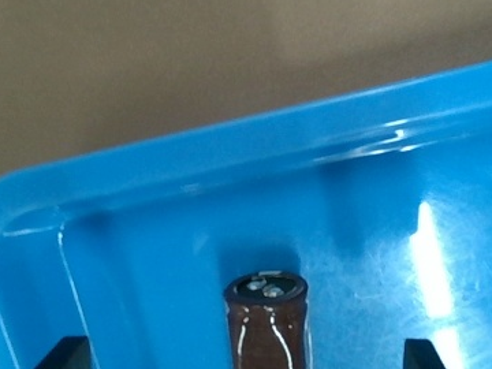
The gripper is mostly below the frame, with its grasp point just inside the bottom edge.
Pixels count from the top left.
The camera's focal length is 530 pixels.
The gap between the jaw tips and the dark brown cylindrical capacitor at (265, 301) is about 0.02 m.
